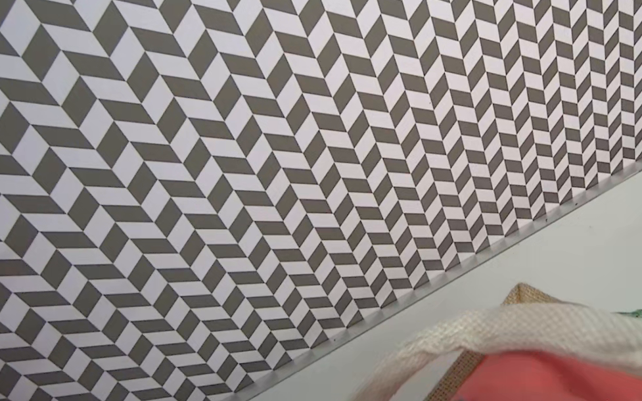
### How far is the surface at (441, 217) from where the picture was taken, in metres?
Approximately 0.555m.

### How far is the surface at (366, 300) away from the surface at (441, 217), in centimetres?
It's about 14.1cm.

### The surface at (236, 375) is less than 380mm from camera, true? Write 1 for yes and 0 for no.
0

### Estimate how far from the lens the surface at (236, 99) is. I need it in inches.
The depth is 17.4in.

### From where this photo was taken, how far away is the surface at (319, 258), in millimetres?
Estimated at 546mm.

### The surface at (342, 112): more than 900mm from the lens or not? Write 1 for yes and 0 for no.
0

